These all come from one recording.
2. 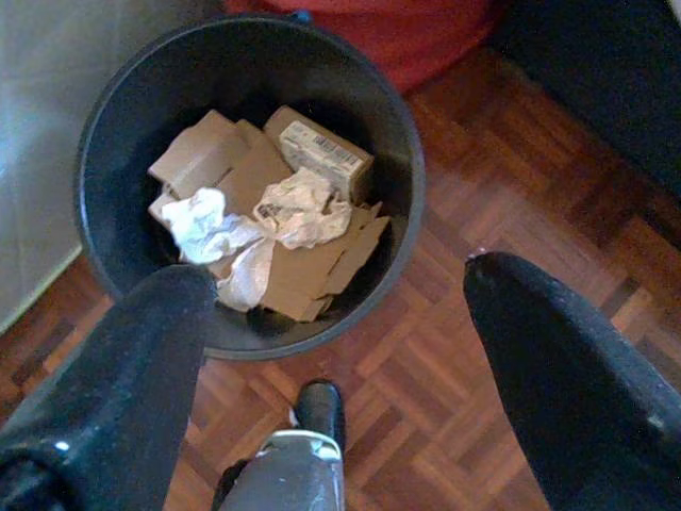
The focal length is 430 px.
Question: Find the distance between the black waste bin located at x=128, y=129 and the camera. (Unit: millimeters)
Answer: The black waste bin located at x=128, y=129 lies at roughly 398 mm from the camera.

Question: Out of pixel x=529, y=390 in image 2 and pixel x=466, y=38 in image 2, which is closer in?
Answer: The nearer to the camera, of pixel x=529, y=390 in image 2 and pixel x=466, y=38 in image 2, is pixel x=529, y=390 in image 2.

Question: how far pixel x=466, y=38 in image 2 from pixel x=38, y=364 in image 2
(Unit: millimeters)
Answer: distance from pixel x=466, y=38 in image 2 to pixel x=38, y=364 in image 2 is roughly 781 mm

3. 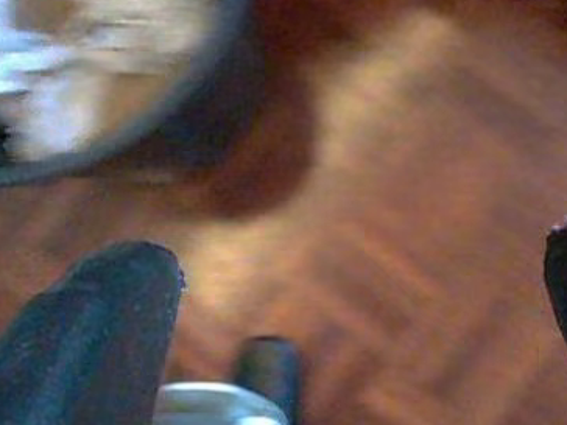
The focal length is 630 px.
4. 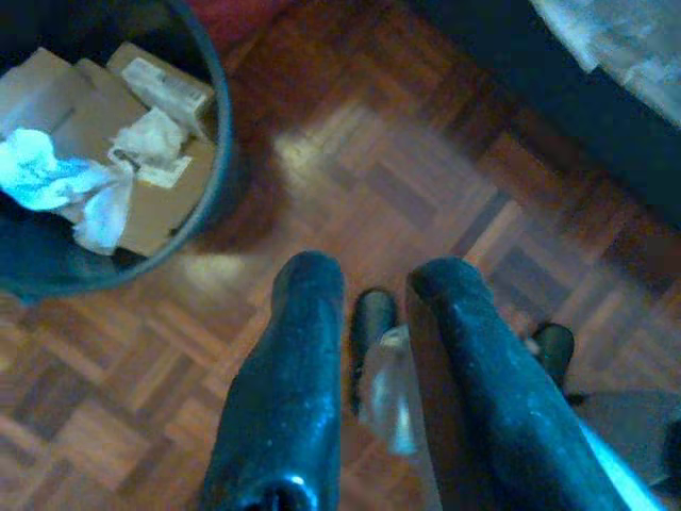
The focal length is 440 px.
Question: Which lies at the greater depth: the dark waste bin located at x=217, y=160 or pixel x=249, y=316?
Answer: Between the dark waste bin located at x=217, y=160 and pixel x=249, y=316, the more distant from the lens is pixel x=249, y=316.

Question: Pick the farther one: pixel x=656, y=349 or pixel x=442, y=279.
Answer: As for pixel x=656, y=349 and pixel x=442, y=279, the farther away is pixel x=656, y=349.

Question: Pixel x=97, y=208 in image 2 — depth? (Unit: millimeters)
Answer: From the lens, pixel x=97, y=208 in image 2 is about 383 mm away.

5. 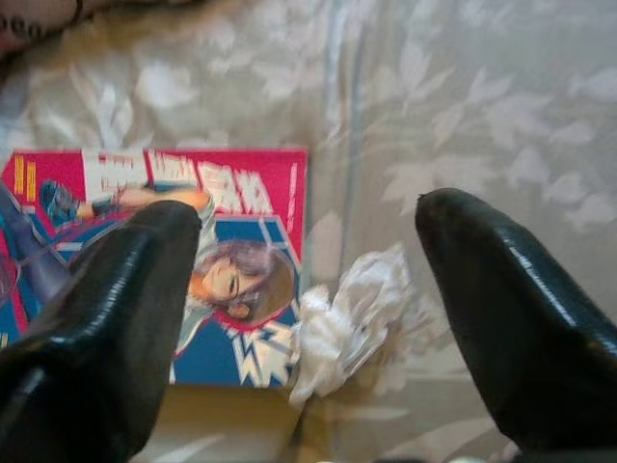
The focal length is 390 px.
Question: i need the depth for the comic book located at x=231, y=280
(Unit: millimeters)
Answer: Seen from the camera, the comic book located at x=231, y=280 lies at a depth of 210 mm.

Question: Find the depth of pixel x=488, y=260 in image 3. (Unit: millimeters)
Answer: The camera is separated from pixel x=488, y=260 in image 3 by 617 mm.

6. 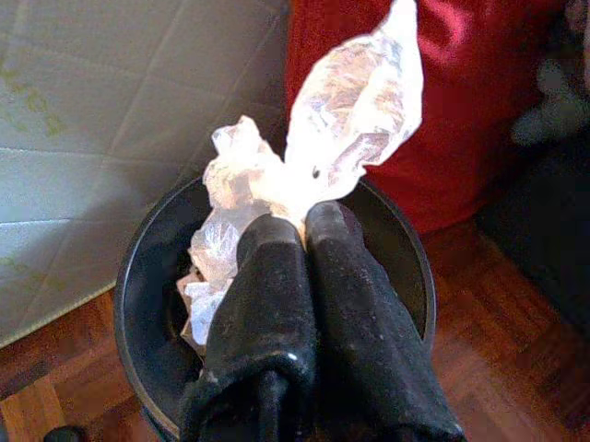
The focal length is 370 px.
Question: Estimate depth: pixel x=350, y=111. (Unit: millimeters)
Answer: Along the camera's viewing axis, pixel x=350, y=111 is 110 mm out.

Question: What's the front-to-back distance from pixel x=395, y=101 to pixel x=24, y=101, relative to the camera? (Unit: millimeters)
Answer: Compared with pixel x=395, y=101, pixel x=24, y=101 is farther from the lens by 194 mm.

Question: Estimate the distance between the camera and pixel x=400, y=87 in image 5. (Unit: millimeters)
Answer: Pixel x=400, y=87 in image 5 sits 278 mm from the camera.

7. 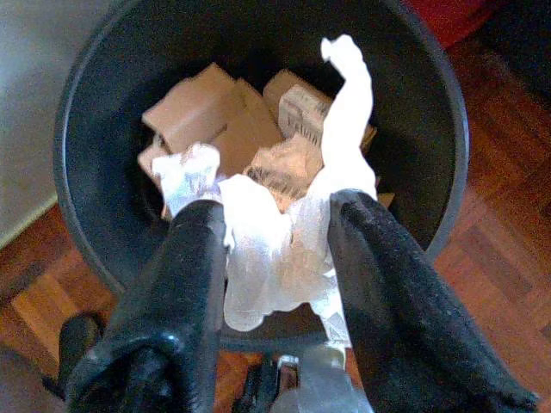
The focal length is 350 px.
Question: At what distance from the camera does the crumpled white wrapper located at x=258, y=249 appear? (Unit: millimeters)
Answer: In camera coordinates, the crumpled white wrapper located at x=258, y=249 has a depth of 106 mm.

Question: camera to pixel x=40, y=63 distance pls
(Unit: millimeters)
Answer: Measured from the camera, pixel x=40, y=63 is 336 mm away.

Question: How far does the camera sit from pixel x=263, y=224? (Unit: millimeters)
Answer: Pixel x=263, y=224 lies at roughly 106 mm from the camera.

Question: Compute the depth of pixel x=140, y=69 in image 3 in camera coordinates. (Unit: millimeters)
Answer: Pixel x=140, y=69 in image 3 appears at a camera distance of 523 mm.

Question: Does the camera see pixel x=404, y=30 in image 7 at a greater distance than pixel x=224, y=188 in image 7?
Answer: Yes.

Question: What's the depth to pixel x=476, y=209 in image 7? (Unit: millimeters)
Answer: The estimated depth of pixel x=476, y=209 in image 7 from the camera is 529 mm.

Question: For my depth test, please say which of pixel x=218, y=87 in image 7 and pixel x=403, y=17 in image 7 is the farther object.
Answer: Of the two, pixel x=218, y=87 in image 7 and pixel x=403, y=17 in image 7, the farther is pixel x=218, y=87 in image 7.

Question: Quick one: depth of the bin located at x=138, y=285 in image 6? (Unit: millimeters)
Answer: The camera is separated from the bin located at x=138, y=285 in image 6 by 367 mm.

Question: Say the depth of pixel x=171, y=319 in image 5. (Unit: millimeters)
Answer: Pixel x=171, y=319 in image 5 is at a depth of 80 mm.

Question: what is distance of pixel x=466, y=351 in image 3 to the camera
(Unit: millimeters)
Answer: The distance from the camera to pixel x=466, y=351 in image 3 is 611 mm.

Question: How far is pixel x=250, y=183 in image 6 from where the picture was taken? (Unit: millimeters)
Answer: The depth of pixel x=250, y=183 in image 6 is 108 mm.

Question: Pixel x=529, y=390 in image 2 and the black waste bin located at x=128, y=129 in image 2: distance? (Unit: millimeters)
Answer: Measured point to point, pixel x=529, y=390 in image 2 and the black waste bin located at x=128, y=129 in image 2 are 417 mm apart.

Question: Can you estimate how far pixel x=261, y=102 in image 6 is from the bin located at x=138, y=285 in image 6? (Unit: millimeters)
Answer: The segment joining the bin located at x=138, y=285 in image 6 and pixel x=261, y=102 in image 6 has a length of 265 mm.

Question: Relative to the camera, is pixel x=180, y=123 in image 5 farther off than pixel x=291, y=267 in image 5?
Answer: Yes.

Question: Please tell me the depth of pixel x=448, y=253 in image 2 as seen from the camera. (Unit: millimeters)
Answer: The photo places pixel x=448, y=253 in image 2 at a depth of 637 mm.

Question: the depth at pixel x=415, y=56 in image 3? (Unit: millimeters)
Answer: Pixel x=415, y=56 in image 3 is at a depth of 638 mm.

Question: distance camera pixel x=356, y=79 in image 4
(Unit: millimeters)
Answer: From the look of it, pixel x=356, y=79 in image 4 is 646 mm from the camera.

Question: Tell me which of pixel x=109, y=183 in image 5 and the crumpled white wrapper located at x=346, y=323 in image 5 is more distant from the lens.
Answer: Of the pair pixel x=109, y=183 in image 5 and the crumpled white wrapper located at x=346, y=323 in image 5, the one farther out is pixel x=109, y=183 in image 5.

